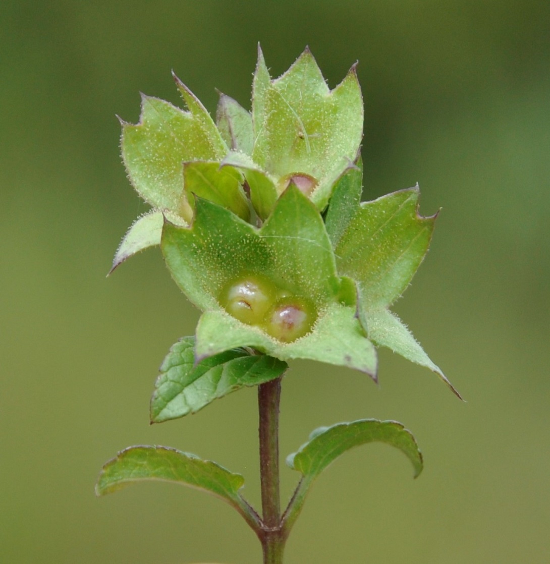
the pointed bract seen at 306,125 distance from lens:
8.1 cm.
the leaf underside seen at 168,472 range from camera:
8.3 cm.
direct distance the pointed bract seen at 306,125–the leaf underside seen at 168,472:
2.6 cm.
distance from camera to the unripe fruit seen at 249,299:
7.7 cm.
